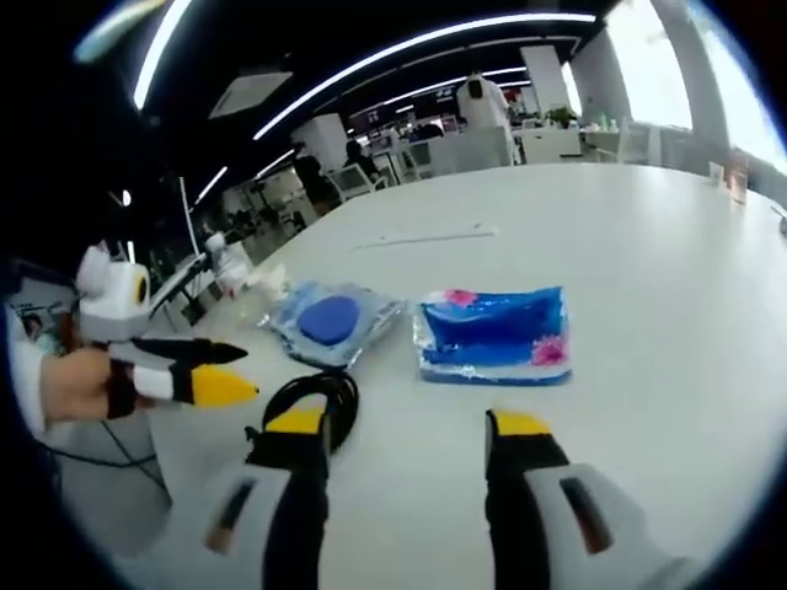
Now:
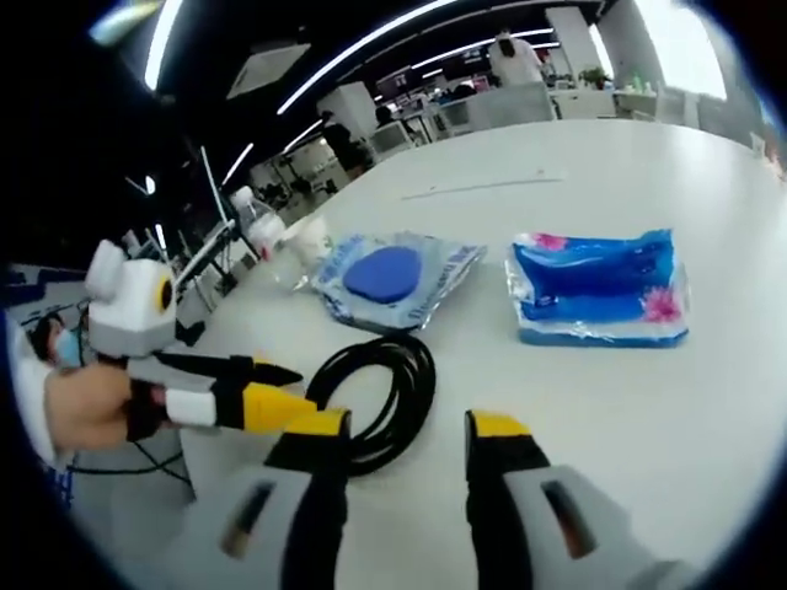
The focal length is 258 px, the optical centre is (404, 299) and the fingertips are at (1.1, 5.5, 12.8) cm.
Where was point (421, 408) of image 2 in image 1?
[344, 430]
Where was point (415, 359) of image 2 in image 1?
[345, 390]
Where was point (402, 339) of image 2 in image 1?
[338, 374]
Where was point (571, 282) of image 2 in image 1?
[469, 333]
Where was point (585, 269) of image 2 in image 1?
[482, 323]
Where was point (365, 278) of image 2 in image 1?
[313, 322]
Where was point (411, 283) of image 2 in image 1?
[348, 329]
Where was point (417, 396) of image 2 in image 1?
[342, 420]
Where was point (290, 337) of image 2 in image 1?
[253, 366]
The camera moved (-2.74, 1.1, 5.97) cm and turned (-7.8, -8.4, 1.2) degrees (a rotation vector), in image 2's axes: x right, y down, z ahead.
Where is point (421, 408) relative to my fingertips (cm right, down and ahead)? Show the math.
In image 1: (344, 430)
Lens distortion: too large to triangulate
Depth ~ 14.7 cm
Right of the camera ~ 1.0 cm
Down from the camera ~ 6.6 cm
From the fingertips = (right, down, depth) - fingertips = (1.0, 6.6, 14.7) - (1.1, 5.5, 12.8) = (-0.1, 1.1, 1.9) cm
Is that point where the fingertips would close? no
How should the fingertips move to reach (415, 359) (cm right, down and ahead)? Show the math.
In image 1: (345, 390)
Lens distortion: too large to triangulate
Depth ~ 17.7 cm
Right of the camera = (x - centre x) * depth / focal length = (415 - 404) * 17.7 / 258 = 0.8 cm
Down from the camera = (y - centre y) * depth / focal length = (359 - 299) * 17.7 / 258 = 4.1 cm
From the fingertips = (right, down, depth) - fingertips = (0.8, 4.1, 17.7) - (1.1, 5.5, 12.8) = (-0.3, -1.4, 4.9) cm
Is that point where the fingertips would close? no
